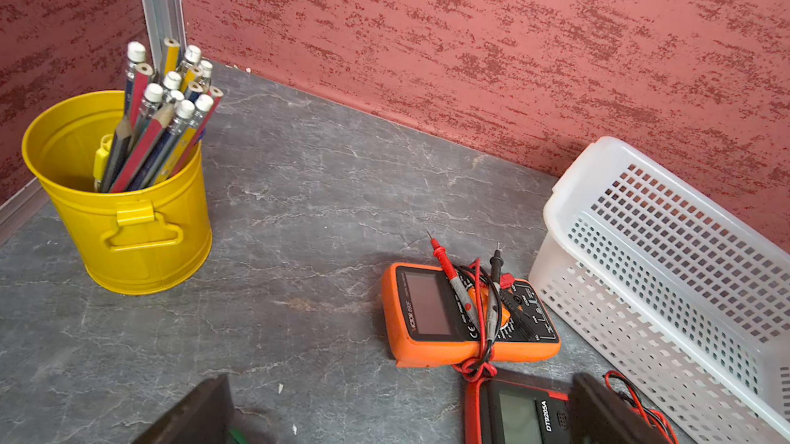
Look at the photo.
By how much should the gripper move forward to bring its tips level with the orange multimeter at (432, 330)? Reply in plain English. To be level with the orange multimeter at (432, 330), the gripper must still advance 0.141 m.
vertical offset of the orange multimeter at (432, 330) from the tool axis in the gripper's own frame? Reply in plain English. The up/down offset of the orange multimeter at (432, 330) from the tool axis, in the tool frame, is 0.128 m down.
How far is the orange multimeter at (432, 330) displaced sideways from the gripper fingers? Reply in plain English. Measured left/right from the fingertips, the orange multimeter at (432, 330) sits 0.029 m to the right.
